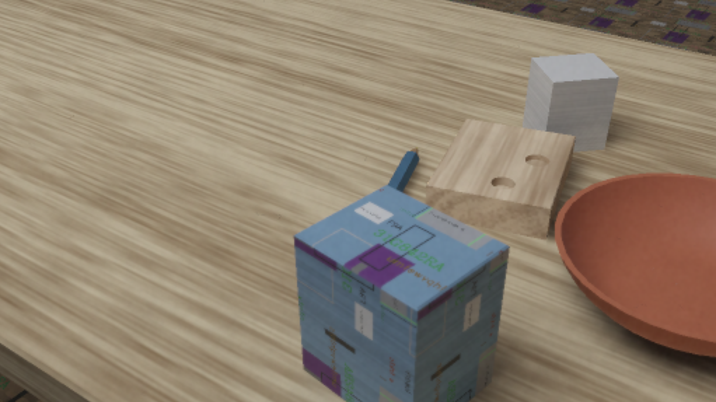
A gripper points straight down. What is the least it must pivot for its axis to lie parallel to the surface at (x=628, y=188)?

27°

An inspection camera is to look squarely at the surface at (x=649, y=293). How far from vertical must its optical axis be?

0°

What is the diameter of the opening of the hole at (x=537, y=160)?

13 millimetres

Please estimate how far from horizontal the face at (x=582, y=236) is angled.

50°

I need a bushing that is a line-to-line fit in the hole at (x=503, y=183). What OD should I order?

13 millimetres

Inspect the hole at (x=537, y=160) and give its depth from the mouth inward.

3 millimetres

